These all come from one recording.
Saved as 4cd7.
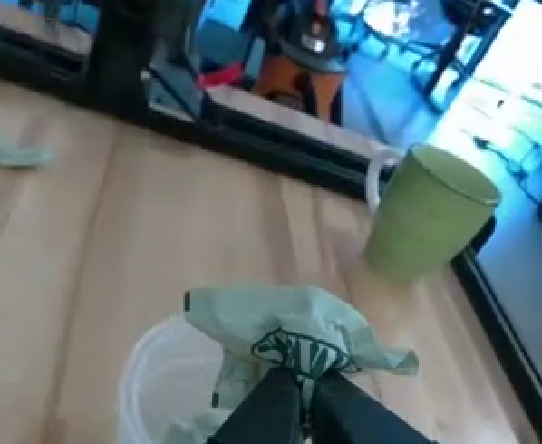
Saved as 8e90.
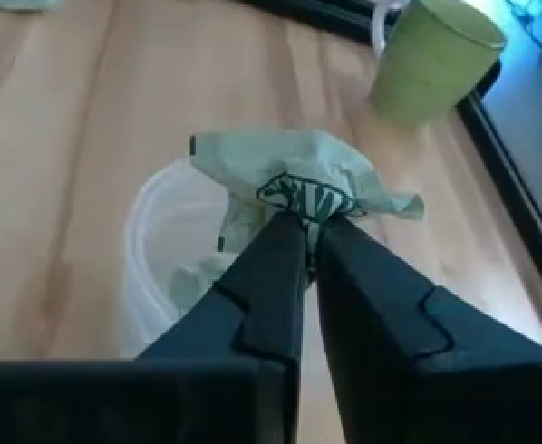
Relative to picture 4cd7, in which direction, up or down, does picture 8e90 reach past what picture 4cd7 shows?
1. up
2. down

2. down

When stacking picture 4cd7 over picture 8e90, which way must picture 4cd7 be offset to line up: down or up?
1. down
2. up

2. up

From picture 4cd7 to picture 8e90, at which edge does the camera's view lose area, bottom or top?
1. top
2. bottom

1. top

